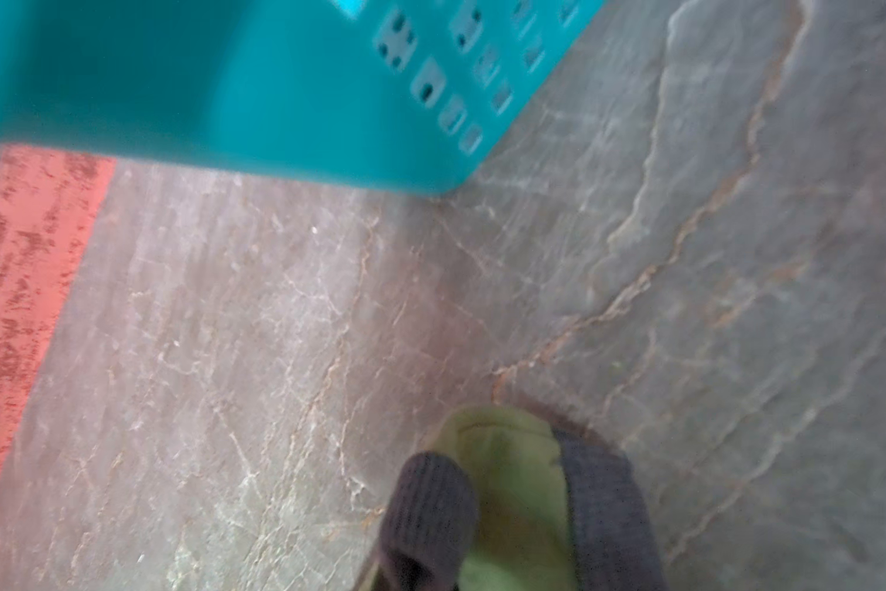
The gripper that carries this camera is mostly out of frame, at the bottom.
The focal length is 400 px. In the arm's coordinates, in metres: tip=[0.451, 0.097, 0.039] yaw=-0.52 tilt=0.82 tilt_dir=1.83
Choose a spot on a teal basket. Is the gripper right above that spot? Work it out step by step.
Teal basket: pixel (371, 94)
Where the gripper would land: (457, 534)
Offset right in the image ~ 0.018 m, after correcting for the viewing angle (in raw pixels, the point is left of the landing spot)
Offset up in the image ~ 0.086 m
Image right, in the arm's axes = (cos(yaw), sin(yaw)) = (cos(-0.52), sin(-0.52)) = (0.868, -0.497)
Image up, in the arm's axes = (-sin(yaw), cos(yaw)) = (0.497, 0.868)
Move = offset right * image right + offset up * image up = 0.018 * (0.868, -0.497) + 0.086 * (0.497, 0.868) = (0.058, 0.066) m
Target = tip + move = (0.451, 0.097) + (0.058, 0.066) = (0.509, 0.163) m
Length of the move = sqrt(0.058**2 + 0.066**2) = 0.088 m
Lined up (within 0.02 m)? 0.088 >= 0.02, so no
